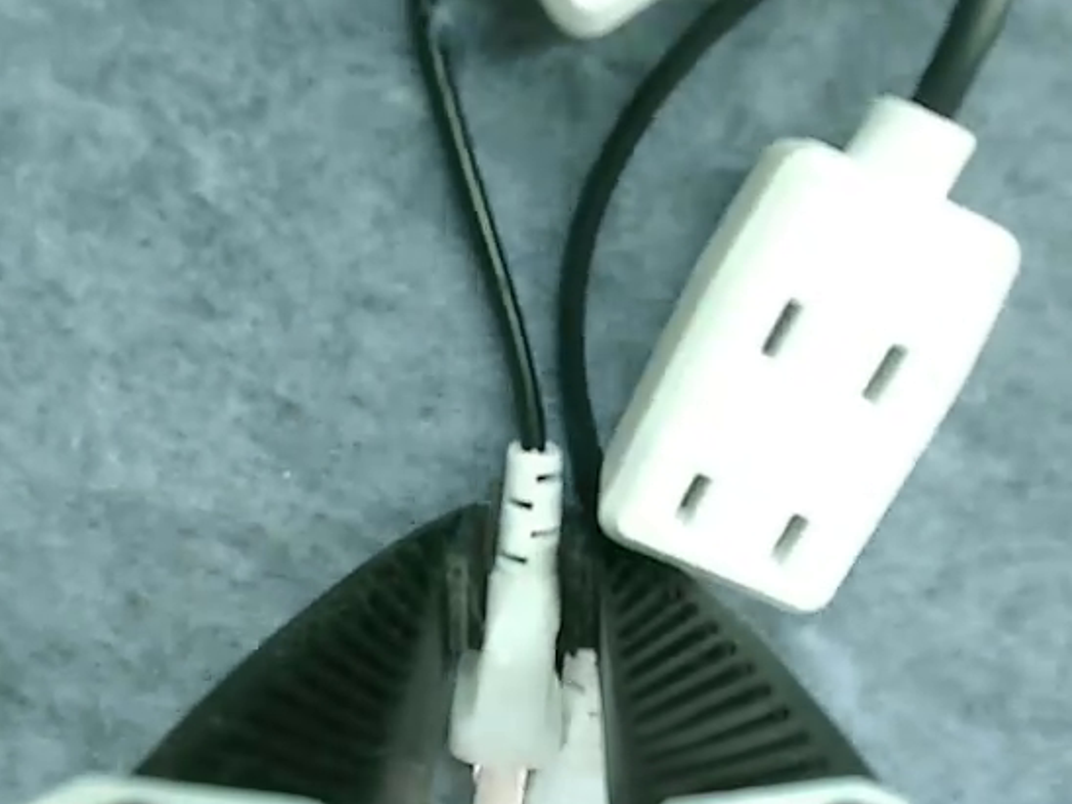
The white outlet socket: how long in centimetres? I'd say 5.4cm.
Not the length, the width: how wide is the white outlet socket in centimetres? Something like 3.1cm.
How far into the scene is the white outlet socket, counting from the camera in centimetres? Estimated at 9.6cm.
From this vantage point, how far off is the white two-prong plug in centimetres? It's 11.5cm away.
